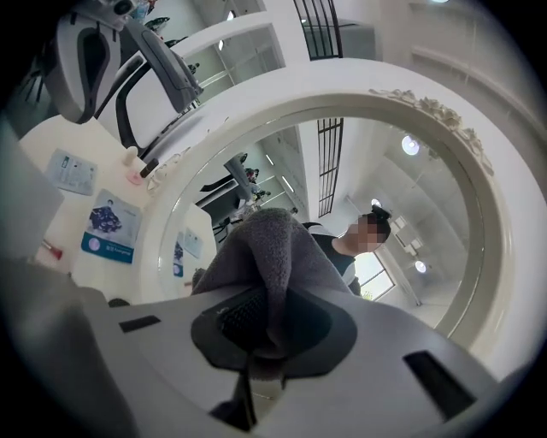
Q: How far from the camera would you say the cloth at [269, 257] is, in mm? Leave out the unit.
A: 94
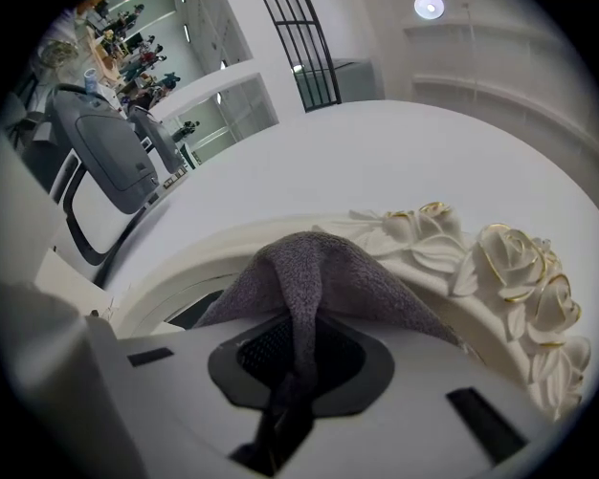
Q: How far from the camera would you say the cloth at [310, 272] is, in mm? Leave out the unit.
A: 98
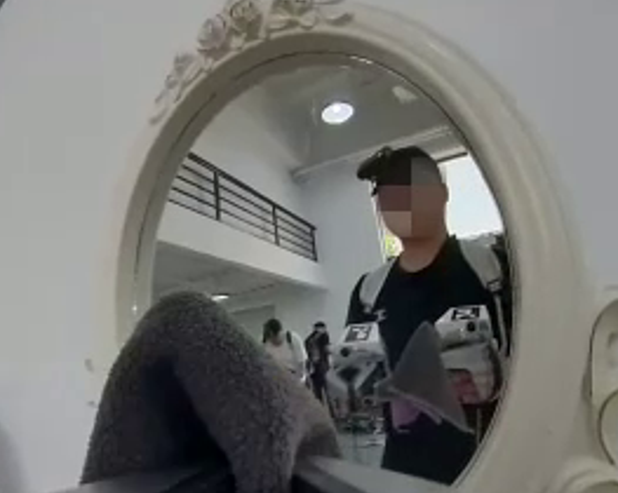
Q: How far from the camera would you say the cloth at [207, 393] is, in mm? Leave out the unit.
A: 90
